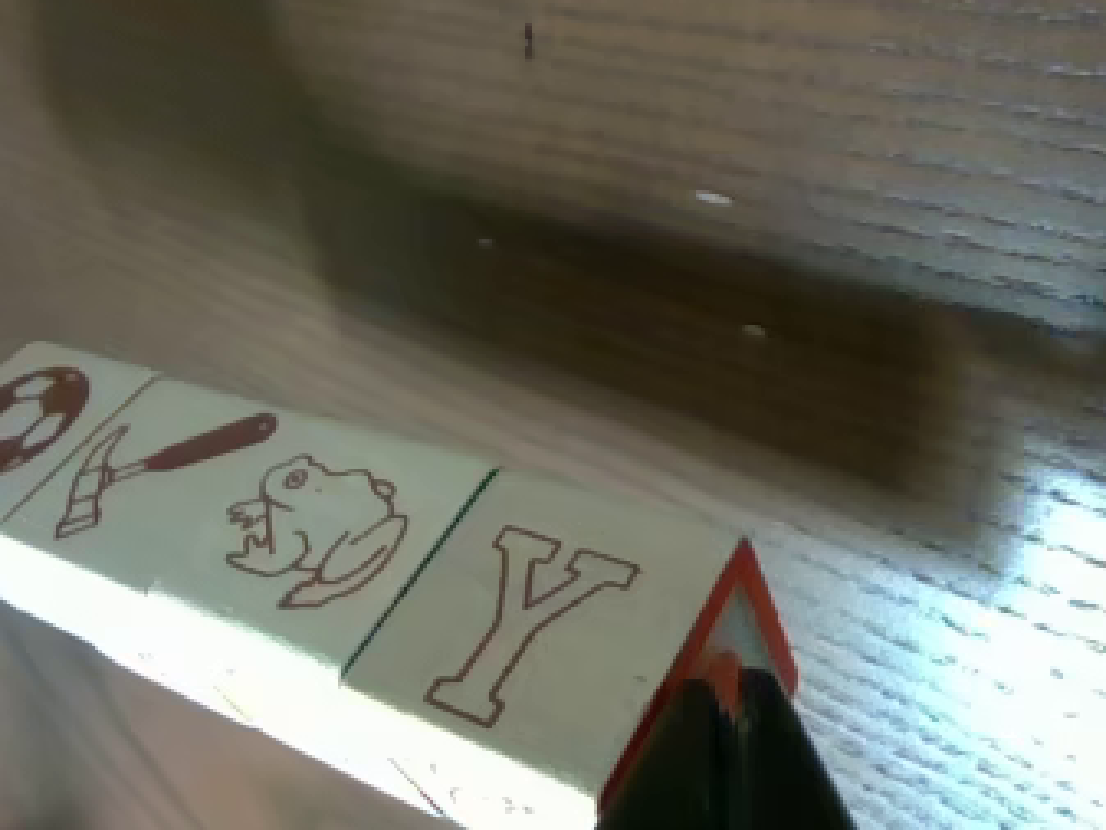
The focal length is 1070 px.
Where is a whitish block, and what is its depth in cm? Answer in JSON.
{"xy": [566, 601], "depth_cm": 10.0}
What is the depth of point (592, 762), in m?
0.088
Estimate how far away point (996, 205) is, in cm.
11.5
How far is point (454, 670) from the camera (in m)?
0.097
